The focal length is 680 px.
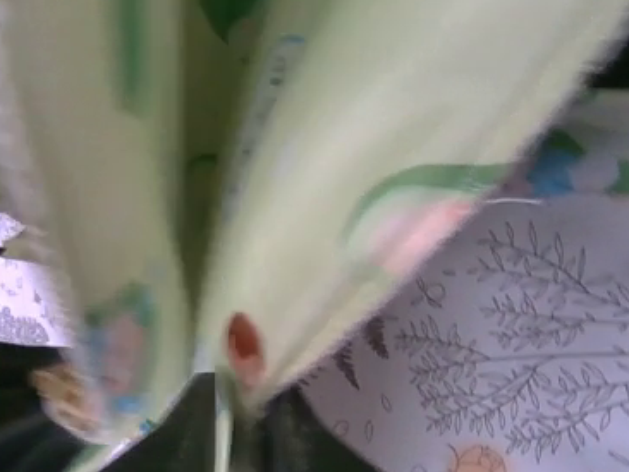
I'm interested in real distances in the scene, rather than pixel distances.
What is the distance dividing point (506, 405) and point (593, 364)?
3.2 cm

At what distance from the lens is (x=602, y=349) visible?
0.205 m

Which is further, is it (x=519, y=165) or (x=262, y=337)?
(x=519, y=165)

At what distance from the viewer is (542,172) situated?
0.672ft

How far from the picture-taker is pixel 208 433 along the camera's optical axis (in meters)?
0.105

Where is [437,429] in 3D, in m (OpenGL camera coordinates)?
(0.044, -0.069, -0.239)

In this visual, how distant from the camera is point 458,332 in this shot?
229 mm

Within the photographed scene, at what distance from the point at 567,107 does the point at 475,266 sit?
5.4cm

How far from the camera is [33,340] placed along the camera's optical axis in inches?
14.51

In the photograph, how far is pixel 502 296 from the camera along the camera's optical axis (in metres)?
0.218

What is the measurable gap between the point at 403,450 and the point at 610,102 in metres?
0.136

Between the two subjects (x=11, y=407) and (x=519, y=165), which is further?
(x=519, y=165)

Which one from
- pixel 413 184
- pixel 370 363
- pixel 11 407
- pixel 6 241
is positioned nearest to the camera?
pixel 413 184

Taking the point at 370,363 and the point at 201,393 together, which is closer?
the point at 201,393

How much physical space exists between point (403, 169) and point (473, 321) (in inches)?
5.16

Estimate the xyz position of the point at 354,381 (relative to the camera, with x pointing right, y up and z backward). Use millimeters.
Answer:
(15, -55, -255)

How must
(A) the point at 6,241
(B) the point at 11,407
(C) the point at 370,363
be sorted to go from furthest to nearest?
(A) the point at 6,241 → (C) the point at 370,363 → (B) the point at 11,407

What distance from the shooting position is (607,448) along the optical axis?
0.686ft

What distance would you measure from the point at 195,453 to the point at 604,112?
15.2 cm

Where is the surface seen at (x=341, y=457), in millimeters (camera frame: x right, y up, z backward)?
(4, -32, -94)

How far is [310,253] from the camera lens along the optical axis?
0.115 meters

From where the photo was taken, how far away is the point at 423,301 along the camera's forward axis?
0.765 feet

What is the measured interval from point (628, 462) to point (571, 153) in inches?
3.71
